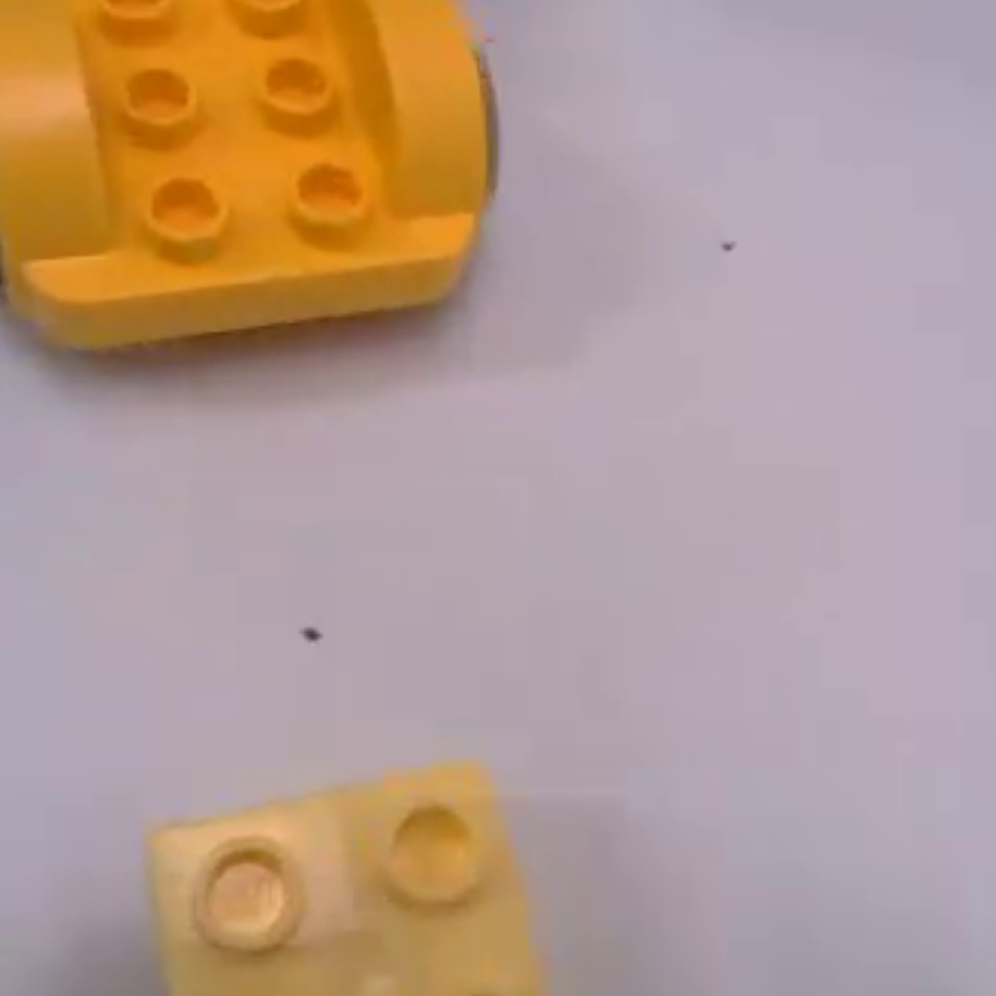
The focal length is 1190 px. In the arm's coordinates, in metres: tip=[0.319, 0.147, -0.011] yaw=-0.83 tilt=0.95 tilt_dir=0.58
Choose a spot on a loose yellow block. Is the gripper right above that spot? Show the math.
Loose yellow block: pixel (375, 991)
Where the gripper would land: (423, 938)
Offset right in the picture ≈ -0.004 m
Offset up in the picture ≈ -0.004 m
Picture right, in the arm's axes = (cos(yaw), sin(yaw)) = (cos(-0.83), sin(-0.83)) = (0.675, -0.738)
Picture up, in the arm's axes = (-sin(yaw), cos(yaw)) = (0.738, 0.675)
Move = offset right * picture right + offset up * picture up = -0.004 * (0.675, -0.738) + (-0.004) * (0.738, 0.675) = (-0.006, 0.000) m
New position = tip + move = (0.319, 0.147) + (-0.006, 0.000) = (0.313, 0.147) m
Distance to move = sqrt((-0.006)^2 + 0.000^2) = 0.006 m
Lined up (within 0.02 m)? 0.006 < 0.02, so yes
